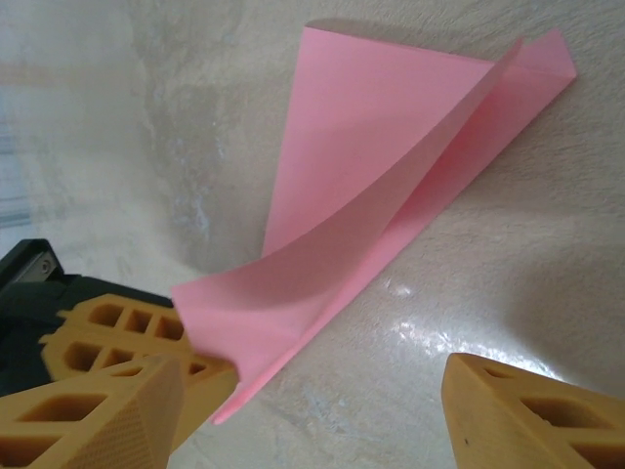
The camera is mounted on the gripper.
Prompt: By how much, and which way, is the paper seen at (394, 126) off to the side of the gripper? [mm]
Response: right by 23

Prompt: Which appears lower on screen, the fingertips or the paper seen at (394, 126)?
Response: the fingertips

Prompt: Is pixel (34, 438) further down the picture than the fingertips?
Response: yes

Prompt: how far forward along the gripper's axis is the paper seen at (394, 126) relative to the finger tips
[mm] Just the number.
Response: 44

